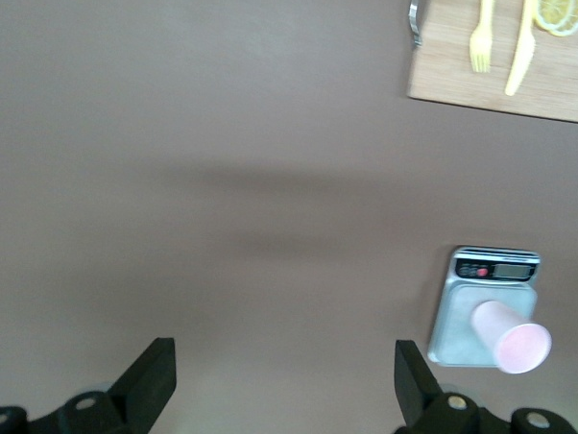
> How far does the cup at 509,336 sit to either side of the jaws?
Roughly 26.9 centimetres to the right for the cup at 509,336.
> Along the gripper's axis, how far is the cup at 509,336 ahead of the jaws?
Estimated 30.7 centimetres.
